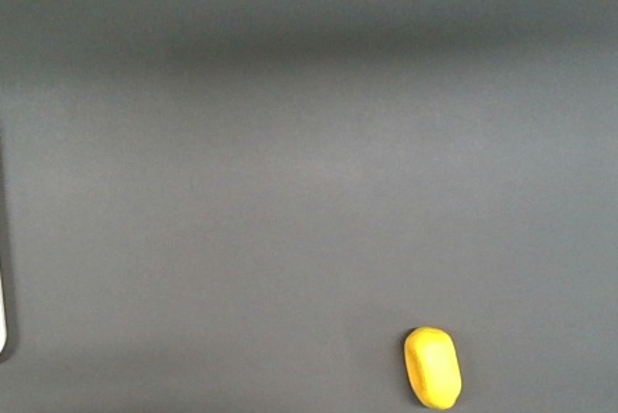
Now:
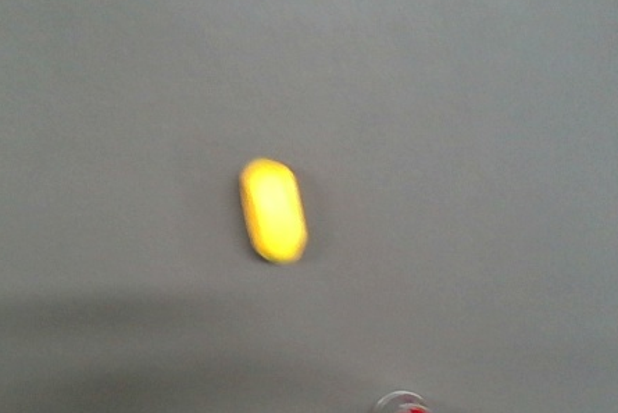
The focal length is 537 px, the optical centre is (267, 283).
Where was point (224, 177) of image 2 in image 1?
[391, 338]
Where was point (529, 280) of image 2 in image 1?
out of view
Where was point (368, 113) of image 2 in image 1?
[507, 283]
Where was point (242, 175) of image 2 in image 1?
[407, 338]
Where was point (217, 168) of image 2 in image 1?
[384, 333]
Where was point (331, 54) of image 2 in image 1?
[476, 241]
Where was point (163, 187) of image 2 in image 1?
[341, 349]
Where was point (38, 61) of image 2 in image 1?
[246, 258]
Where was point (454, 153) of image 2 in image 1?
[581, 311]
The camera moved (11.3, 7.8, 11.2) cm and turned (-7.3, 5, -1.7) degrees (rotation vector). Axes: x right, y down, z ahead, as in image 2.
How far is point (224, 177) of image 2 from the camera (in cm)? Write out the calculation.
Match in image 1: (391, 338)
Lens distortion: small
With the camera's turn undone = (391, 338) rotated by (7.3, -5, 1.7) degrees = (341, 272)
Shift in x = 341 - 224 = 117 px
Pixels from centre = 341 - 267 = 74 px
Depth = (focal length * move right - pixels from centre * move ahead) / shift = (537 * 11.3 - 74 * 11.2) / 117 = (6068.1 - 828.8) / 117 = 5239.3 / 117 = 44.8 cm
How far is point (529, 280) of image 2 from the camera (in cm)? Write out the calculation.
Match in image 1: out of view, so can't triangulate
Depth by eye ~ 49.5 cm
